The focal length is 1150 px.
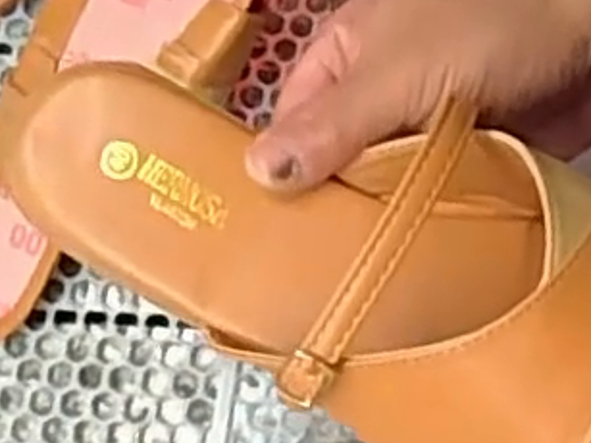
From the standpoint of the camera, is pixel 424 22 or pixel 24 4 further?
pixel 24 4

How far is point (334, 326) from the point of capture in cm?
29.0

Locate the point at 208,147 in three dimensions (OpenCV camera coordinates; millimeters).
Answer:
(-26, -22, 347)

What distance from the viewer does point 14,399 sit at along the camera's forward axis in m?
0.568

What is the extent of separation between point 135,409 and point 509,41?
0.303 meters

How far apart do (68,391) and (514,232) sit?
297mm

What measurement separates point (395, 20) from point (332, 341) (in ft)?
0.343

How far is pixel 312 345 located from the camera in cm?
29.1

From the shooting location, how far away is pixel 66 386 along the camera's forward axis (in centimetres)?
56.5

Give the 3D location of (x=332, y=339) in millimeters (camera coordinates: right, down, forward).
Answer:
(9, 30, 290)

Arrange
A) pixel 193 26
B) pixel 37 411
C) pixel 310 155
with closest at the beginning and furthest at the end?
pixel 310 155 → pixel 193 26 → pixel 37 411

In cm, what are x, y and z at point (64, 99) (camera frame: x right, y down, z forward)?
(-6.9, -3.7, 35.2)

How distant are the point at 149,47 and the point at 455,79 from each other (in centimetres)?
22.3

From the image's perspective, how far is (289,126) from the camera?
0.336 meters

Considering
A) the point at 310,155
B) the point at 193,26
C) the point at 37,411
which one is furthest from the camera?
the point at 37,411

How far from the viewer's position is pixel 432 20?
335 millimetres

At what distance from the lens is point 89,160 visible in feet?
1.143

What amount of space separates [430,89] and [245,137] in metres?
0.058

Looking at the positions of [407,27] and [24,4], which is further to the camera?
[24,4]

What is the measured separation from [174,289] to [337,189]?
56mm

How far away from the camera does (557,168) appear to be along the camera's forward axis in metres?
0.294

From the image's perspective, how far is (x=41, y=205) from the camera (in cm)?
34.8
